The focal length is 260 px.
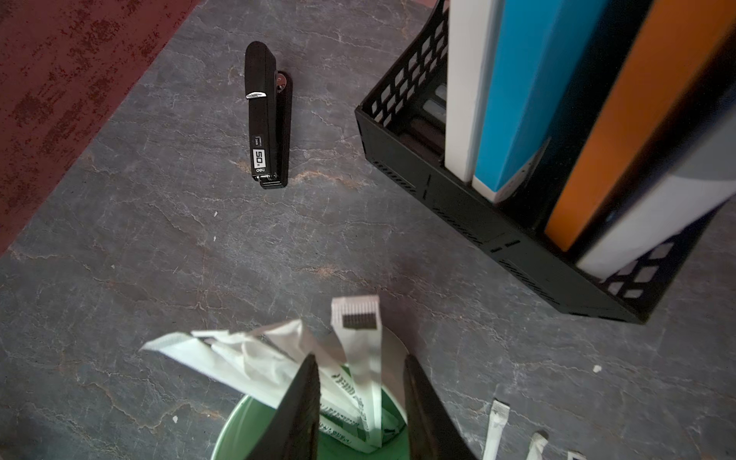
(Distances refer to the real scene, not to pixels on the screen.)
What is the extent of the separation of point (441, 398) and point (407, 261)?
0.410 ft

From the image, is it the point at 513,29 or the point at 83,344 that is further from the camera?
the point at 83,344

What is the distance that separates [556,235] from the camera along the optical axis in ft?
0.616

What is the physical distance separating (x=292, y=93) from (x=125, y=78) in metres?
0.310

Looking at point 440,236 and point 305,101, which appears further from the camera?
point 305,101

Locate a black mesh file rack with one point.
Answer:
[437,190]

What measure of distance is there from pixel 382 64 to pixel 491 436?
0.397 meters

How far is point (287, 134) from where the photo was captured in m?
0.321

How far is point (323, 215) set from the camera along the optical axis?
301mm

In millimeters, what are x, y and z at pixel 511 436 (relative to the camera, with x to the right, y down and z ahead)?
(129, 174, 240)

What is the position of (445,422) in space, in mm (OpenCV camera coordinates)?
(20, 46, 68)

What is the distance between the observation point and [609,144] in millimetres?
117

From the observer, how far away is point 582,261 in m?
0.172

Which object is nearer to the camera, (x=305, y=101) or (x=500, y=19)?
(x=500, y=19)

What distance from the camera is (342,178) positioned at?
1.009 ft

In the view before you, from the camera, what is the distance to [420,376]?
85 mm

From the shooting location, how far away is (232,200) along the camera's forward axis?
318 millimetres

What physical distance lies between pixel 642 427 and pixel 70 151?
0.773 meters
